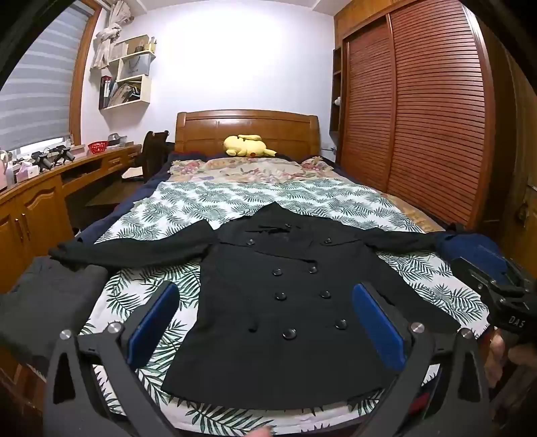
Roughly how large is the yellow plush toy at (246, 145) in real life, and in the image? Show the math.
True span: about 38.1 cm
Edges: (223, 145), (266, 146)
Apparent span = sqrt((266 - 223)^2 + (146 - 145)^2) = 43 px
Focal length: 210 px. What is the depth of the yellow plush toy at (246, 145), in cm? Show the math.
Depth = focal length * true span / apparent span = 210 * 38.1 / 43 = 186.1 cm
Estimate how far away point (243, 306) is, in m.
0.35
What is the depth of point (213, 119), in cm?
178.5
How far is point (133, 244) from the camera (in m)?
0.44
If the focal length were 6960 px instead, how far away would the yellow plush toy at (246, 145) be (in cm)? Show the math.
Depth = focal length * true span / apparent span = 6960 * 38.1 / 43 = 6166.9 cm
